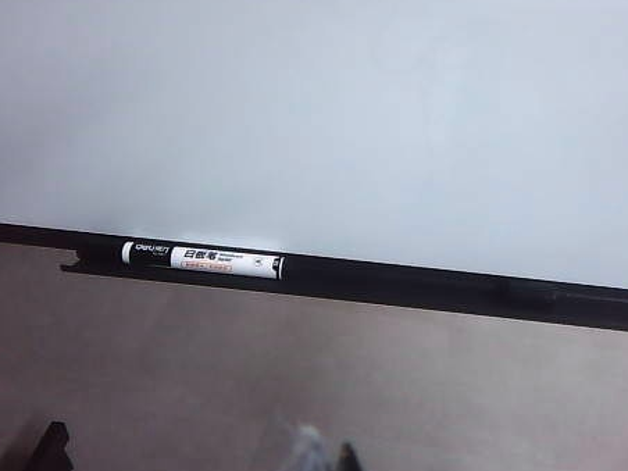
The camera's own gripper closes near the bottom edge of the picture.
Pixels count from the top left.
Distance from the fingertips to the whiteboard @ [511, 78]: 29.9 centimetres.
